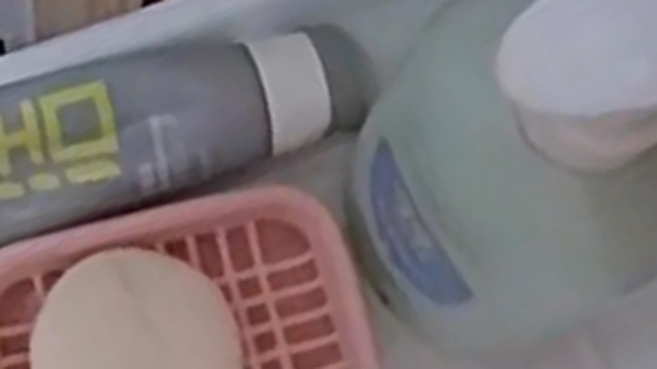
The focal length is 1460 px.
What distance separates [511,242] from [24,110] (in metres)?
0.15

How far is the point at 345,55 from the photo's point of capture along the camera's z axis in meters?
0.48

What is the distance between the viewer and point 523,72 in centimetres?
29.3

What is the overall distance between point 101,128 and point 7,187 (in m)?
0.04

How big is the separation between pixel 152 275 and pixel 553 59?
0.594ft

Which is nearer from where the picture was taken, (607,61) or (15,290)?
(607,61)

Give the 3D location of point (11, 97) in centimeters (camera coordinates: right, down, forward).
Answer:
(-9.7, -2.7, 44.0)

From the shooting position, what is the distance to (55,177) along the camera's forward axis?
0.45 metres

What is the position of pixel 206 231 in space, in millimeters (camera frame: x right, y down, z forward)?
(-38, 15, 460)

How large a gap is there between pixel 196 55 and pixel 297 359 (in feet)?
0.33

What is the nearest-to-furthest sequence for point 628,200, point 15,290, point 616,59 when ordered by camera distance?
point 616,59
point 628,200
point 15,290

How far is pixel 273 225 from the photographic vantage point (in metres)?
0.48

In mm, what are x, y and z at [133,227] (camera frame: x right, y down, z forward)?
(-61, 13, 450)

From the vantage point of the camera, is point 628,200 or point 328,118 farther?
point 328,118

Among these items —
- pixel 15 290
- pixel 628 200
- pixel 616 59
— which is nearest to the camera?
pixel 616 59

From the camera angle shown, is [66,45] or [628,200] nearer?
[628,200]

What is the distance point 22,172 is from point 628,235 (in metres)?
0.19

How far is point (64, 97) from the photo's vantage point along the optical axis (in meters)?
0.45

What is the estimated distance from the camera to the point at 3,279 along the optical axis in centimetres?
44.8

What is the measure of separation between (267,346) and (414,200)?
0.08 m

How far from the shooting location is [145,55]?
459 millimetres

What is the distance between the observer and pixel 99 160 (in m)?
0.45

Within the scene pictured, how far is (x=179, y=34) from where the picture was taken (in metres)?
0.47
